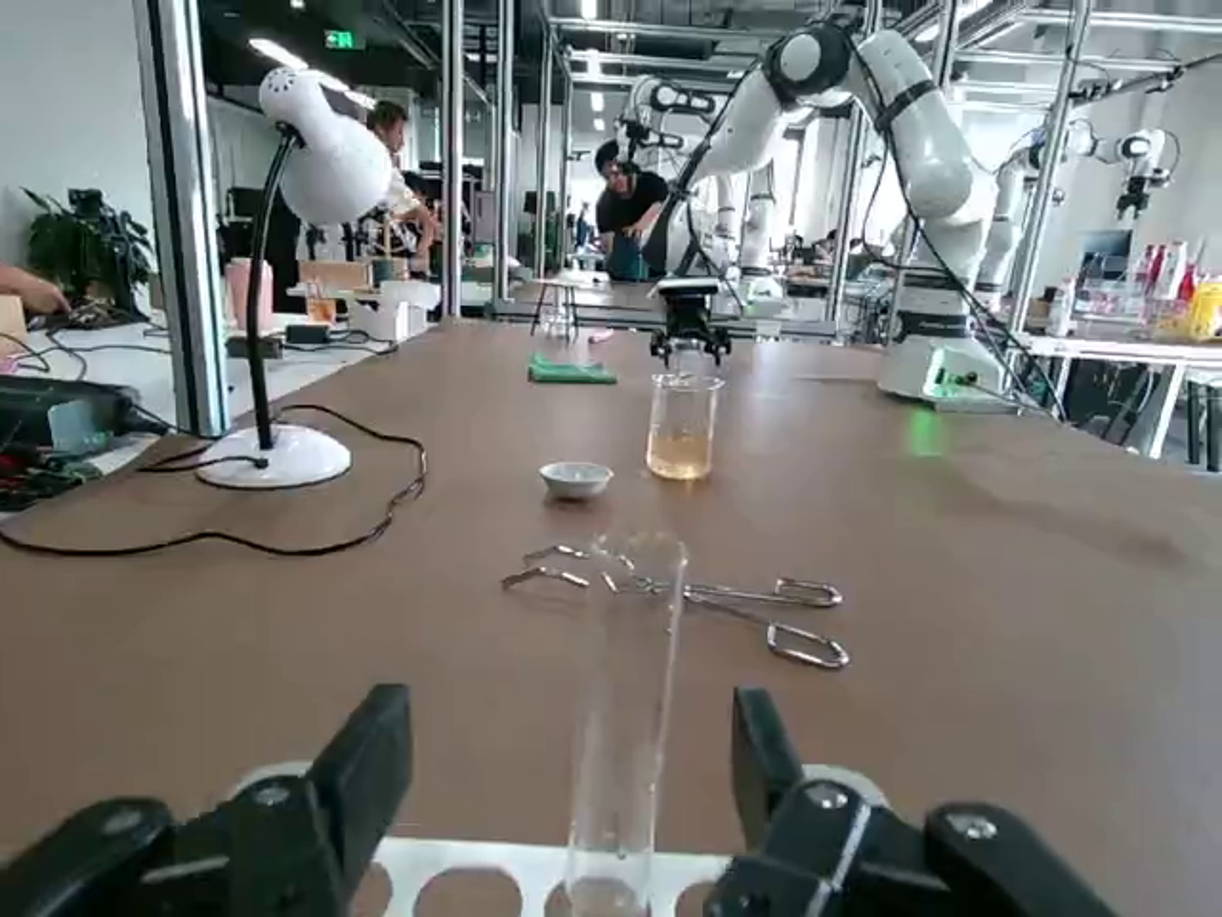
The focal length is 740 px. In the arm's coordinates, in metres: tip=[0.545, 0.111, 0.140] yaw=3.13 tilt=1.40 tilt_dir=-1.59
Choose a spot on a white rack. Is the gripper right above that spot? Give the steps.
White rack: pixel (478, 881)
Going straight down, the gripper lands at: (574, 709)
Offset right in the image ≈ -0.020 m
Offset up in the image ≈ -0.003 m
Image right, in the arm's axes = (cos(yaw), sin(yaw)) = (cos(3.13), sin(3.13)) = (-1.000, 0.012)
Image up, in the arm's axes = (-sin(yaw), cos(yaw)) = (-0.012, -1.000)
Move = offset right × image right + offset up × image up = -0.020 × (-1.000, 0.012) + (-0.003) × (-0.012, -1.000) = (0.020, 0.003) m
Target = tip + move = (0.545, 0.111) + (0.020, 0.003) = (0.565, 0.114) m
Length of the move = √(0.020² + 0.003²) = 0.02022 m
Lined up (within 0.02 m)? 0.02022 ≥ 0.02, so no
